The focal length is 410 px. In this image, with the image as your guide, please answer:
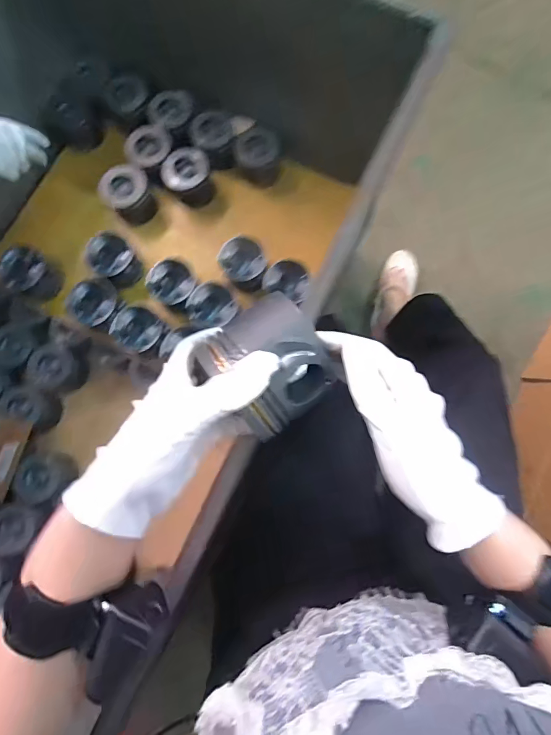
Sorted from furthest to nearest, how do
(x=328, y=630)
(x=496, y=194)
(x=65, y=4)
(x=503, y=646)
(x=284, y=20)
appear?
(x=496, y=194), (x=284, y=20), (x=65, y=4), (x=328, y=630), (x=503, y=646)

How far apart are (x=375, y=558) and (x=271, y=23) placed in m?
1.172

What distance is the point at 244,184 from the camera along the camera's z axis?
0.852 metres

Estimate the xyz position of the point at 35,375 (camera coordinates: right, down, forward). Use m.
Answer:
(-0.479, 0.014, 0.848)

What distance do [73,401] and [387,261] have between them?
2.817 ft

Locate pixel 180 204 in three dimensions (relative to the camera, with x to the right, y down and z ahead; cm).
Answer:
(-20.1, -35.0, 86.7)

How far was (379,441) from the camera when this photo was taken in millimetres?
264

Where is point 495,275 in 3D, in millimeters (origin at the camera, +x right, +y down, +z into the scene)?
(643, -271, 1149)

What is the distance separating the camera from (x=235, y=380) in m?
0.270

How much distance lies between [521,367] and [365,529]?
2.910 feet

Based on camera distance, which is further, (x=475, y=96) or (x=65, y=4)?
(x=475, y=96)

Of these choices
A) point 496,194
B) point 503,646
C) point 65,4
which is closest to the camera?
point 503,646

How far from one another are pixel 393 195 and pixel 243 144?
492 millimetres

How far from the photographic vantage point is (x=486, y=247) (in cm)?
113.7

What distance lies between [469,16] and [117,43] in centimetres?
129.7

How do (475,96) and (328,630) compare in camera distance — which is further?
(475,96)

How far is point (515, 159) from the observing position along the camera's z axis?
106.8 centimetres

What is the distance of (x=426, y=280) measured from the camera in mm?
1184

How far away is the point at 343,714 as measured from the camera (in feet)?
0.753

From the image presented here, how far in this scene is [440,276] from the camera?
1.175 m

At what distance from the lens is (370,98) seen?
964 mm

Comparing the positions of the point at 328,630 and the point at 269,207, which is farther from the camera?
the point at 269,207

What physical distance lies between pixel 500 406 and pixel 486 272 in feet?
2.307
